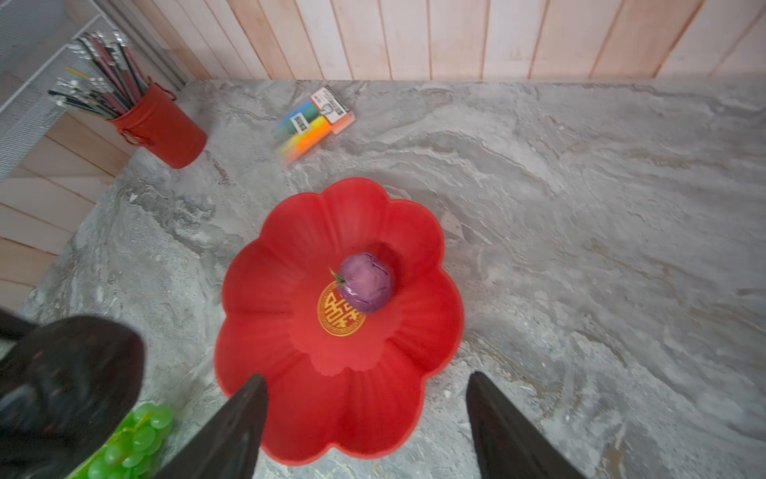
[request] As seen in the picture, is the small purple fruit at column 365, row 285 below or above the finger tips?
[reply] above
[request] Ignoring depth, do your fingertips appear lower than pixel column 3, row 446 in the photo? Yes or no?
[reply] no
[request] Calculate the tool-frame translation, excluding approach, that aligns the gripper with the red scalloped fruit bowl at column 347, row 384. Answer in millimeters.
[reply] left: 23, down: 154
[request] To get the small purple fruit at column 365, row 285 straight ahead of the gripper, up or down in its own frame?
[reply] down
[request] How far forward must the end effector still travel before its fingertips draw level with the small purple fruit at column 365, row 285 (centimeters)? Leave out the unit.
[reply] 14.7
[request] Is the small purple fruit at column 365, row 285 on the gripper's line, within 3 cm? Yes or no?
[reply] no
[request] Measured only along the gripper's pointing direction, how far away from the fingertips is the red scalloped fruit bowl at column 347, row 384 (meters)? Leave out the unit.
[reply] 0.114
